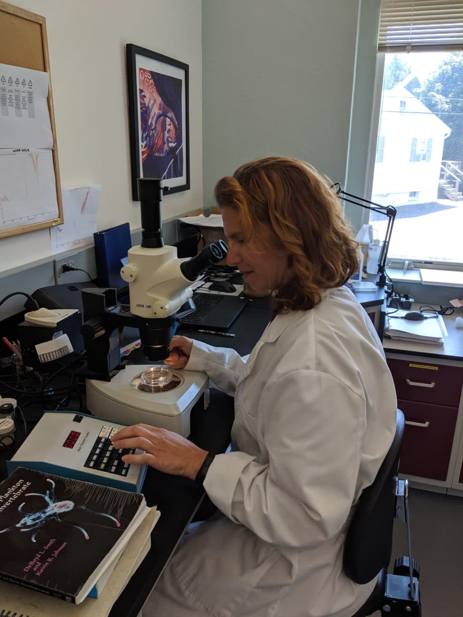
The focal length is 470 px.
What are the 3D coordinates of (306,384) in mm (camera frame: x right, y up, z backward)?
(131, -134, -826)

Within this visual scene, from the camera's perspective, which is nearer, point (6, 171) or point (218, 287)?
point (6, 171)

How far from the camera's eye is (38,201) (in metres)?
1.45

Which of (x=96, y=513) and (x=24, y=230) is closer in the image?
(x=96, y=513)

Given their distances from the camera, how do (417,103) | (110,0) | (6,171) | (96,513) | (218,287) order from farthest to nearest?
(417,103), (218,287), (110,0), (6,171), (96,513)

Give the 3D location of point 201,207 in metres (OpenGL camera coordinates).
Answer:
(-0.18, 0.60, -2.77)

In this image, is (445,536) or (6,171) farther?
(445,536)

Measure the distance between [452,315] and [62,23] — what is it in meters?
2.22

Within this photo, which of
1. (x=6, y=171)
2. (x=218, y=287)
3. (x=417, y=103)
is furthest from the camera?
(x=417, y=103)

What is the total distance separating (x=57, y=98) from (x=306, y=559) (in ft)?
4.86

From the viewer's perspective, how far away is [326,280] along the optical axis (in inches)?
38.2

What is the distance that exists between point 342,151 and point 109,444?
6.98 feet

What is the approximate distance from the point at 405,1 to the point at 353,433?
2.41 meters

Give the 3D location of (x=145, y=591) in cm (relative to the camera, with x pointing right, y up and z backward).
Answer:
(-14, -45, -74)

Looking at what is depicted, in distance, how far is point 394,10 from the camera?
7.78ft

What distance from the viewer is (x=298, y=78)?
2.47m

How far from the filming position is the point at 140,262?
100 centimetres

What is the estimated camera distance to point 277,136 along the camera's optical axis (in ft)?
8.50

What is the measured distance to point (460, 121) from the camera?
244 centimetres

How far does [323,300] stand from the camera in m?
0.98

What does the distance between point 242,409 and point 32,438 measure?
1.46 ft

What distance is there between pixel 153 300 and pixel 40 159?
0.73 meters

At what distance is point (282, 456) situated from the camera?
829mm
